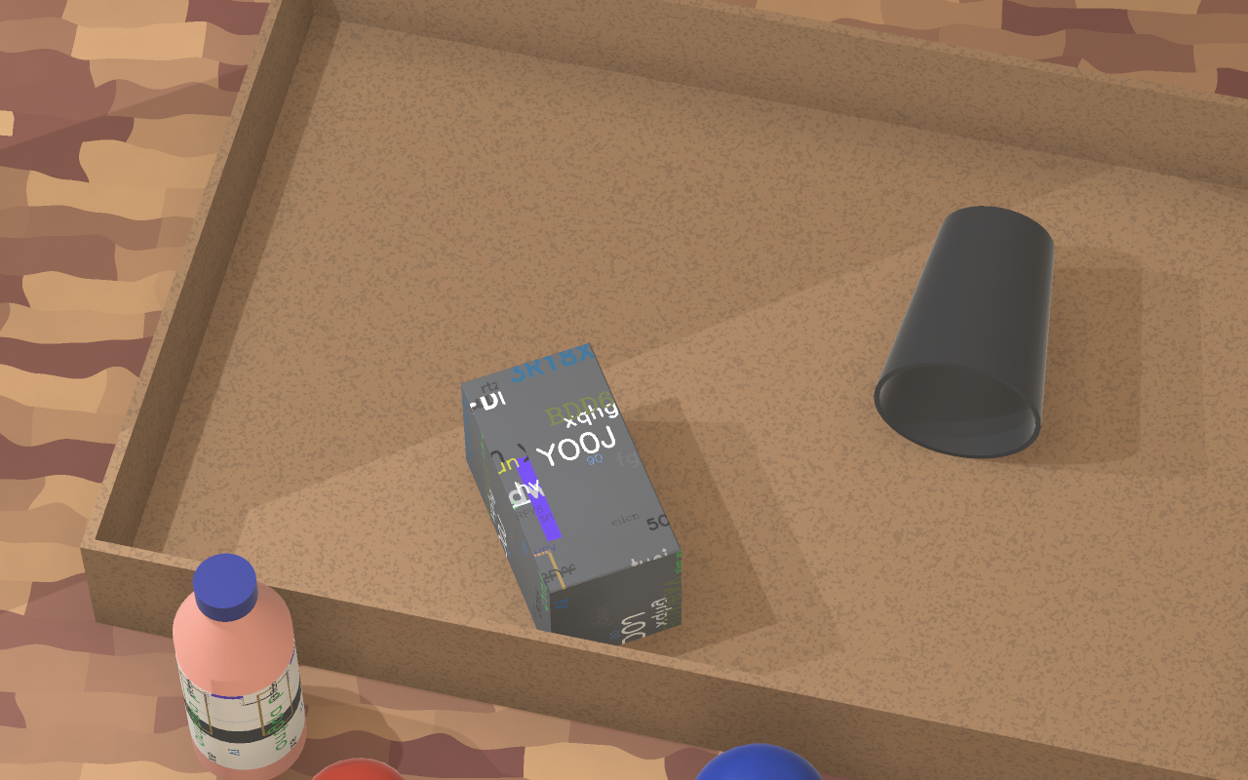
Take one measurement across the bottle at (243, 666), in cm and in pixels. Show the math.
Actual size ~ 5.6 cm
Endpoints: (180, 676), (296, 658)
Size in the image = sqrt((296 - 180)**2 + (676 - 658)**2) = 117 px
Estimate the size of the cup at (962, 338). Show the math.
Actual size ~ 12.9 cm
Endpoints: (954, 455), (973, 207)
Size in the image = sqrt((973 - 954)**2 + (455 - 207)**2) = 249 px
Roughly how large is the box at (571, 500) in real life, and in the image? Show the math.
Actual size ~ 15.0 cm
Endpoints: (515, 366), (630, 641)
Size in the image = sqrt((630 - 515)**2 + (641 - 366)**2) = 298 px
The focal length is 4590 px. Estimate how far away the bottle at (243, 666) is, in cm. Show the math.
Depth = focal length * actual size / size in the image = 4590 * 5.6 / 117 = 219.7 cm
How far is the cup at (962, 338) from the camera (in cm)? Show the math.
Depth = focal length * actual size / size in the image = 4590 * 12.9 / 249 = 237.8 cm
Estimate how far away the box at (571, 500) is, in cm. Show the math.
Depth = focal length * actual size / size in the image = 4590 * 15.0 / 298 = 231.0 cm
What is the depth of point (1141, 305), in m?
2.423
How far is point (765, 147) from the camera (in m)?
2.480
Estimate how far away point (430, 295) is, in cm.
243.0
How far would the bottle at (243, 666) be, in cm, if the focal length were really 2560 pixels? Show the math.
Depth = focal length * actual size / size in the image = 2560 * 5.6 / 117 = 122.5 cm
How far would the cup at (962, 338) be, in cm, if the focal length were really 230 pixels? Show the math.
Depth = focal length * actual size / size in the image = 230 * 12.9 / 249 = 11.9 cm
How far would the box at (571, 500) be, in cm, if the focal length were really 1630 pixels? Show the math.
Depth = focal length * actual size / size in the image = 1630 * 15.0 / 298 = 82.0 cm
